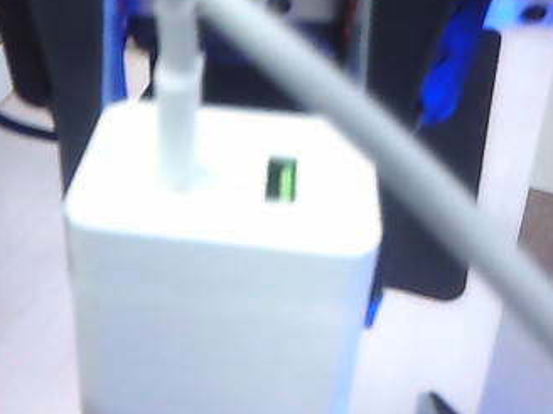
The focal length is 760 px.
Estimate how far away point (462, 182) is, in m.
0.528
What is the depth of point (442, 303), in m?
0.461
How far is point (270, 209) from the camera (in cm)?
9.7
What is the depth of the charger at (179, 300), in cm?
10.2
